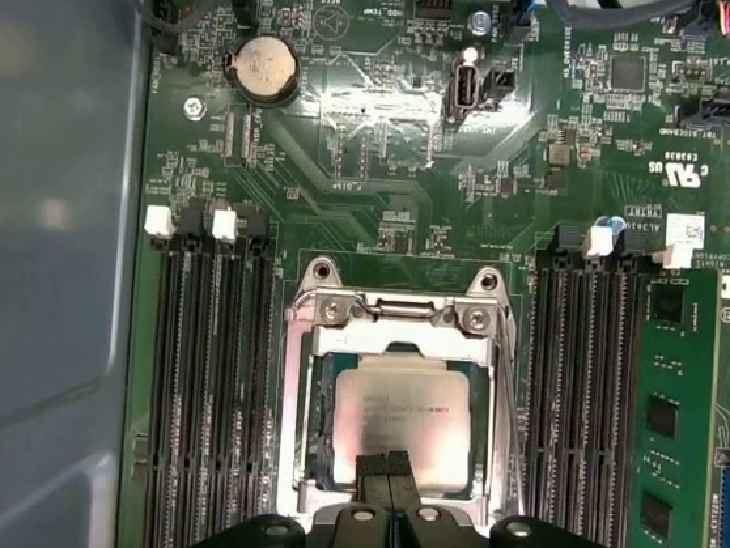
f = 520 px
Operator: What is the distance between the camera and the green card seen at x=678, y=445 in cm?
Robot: 15.2
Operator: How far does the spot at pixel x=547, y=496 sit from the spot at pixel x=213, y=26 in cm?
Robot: 19.3
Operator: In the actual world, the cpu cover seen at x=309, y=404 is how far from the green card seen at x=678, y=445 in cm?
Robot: 11.1
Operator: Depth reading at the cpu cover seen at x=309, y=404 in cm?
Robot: 16.9
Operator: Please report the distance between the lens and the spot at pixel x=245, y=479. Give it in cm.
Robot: 17.1
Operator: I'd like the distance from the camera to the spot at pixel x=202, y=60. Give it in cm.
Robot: 17.3
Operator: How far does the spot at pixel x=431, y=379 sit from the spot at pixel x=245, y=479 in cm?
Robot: 7.0
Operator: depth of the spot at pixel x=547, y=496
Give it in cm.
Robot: 17.2
